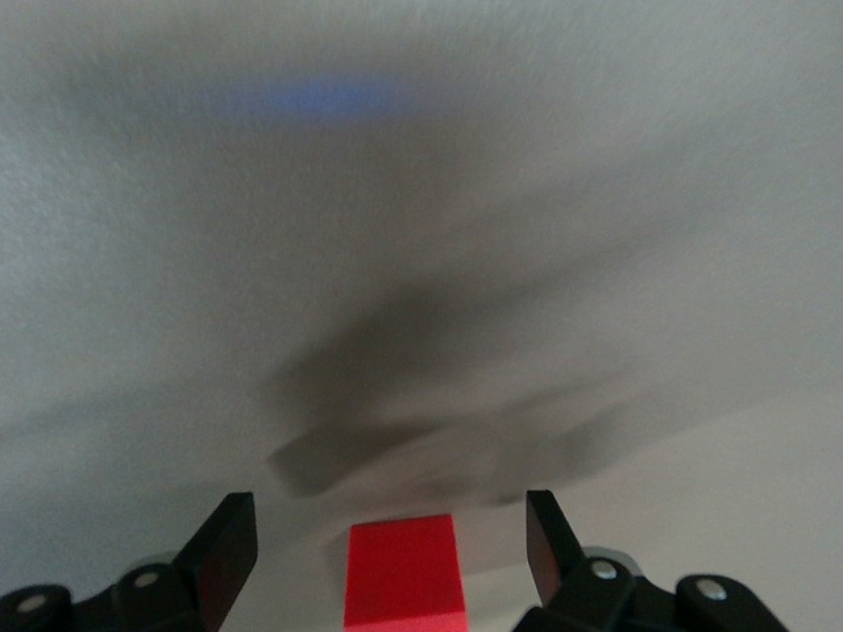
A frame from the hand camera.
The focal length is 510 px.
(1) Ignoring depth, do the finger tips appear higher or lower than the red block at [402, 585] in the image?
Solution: higher
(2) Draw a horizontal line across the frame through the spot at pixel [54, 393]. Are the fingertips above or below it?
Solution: below
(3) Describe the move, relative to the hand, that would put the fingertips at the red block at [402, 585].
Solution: 0.4 cm right, 2.3 cm down, 0.8 cm back
